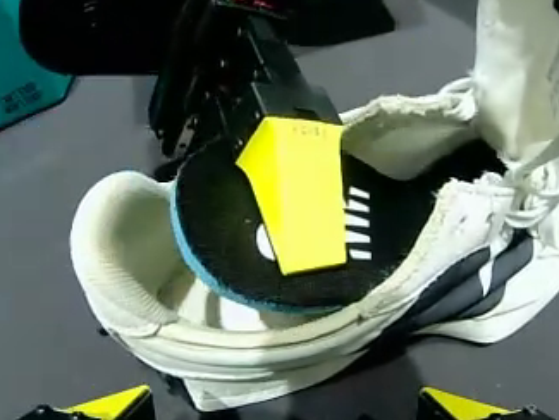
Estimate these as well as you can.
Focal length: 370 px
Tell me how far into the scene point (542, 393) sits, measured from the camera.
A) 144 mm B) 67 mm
A
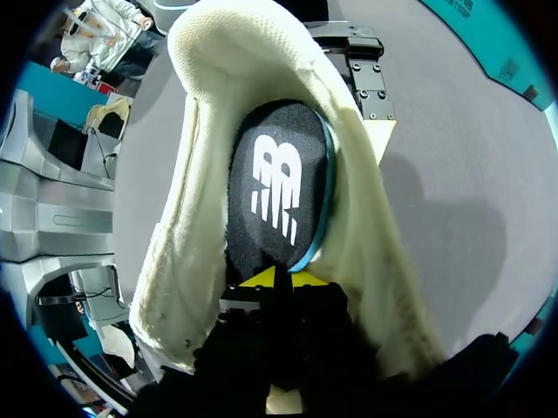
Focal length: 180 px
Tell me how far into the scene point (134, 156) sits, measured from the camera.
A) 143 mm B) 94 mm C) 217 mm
C
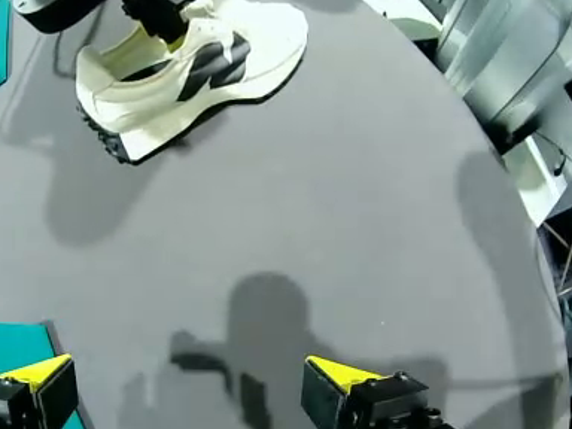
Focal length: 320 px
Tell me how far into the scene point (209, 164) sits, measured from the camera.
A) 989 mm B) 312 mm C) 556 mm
B
